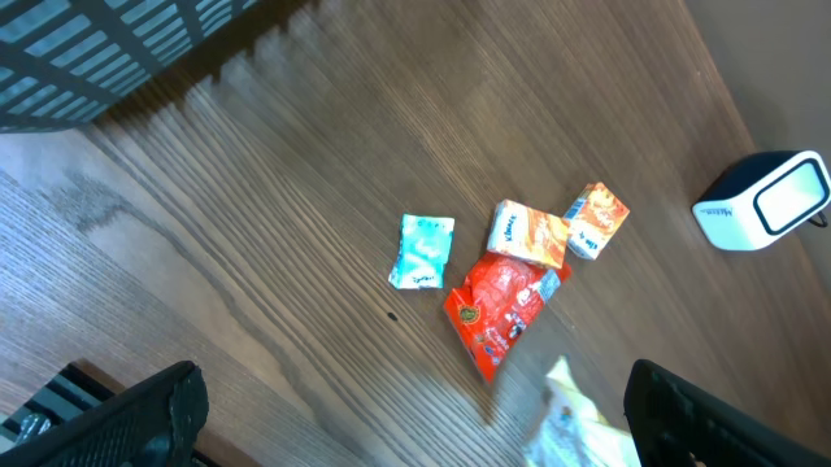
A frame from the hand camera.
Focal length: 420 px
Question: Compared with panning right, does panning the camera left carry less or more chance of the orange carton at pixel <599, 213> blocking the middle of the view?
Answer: Less.

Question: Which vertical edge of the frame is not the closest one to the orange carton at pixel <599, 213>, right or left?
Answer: Left.

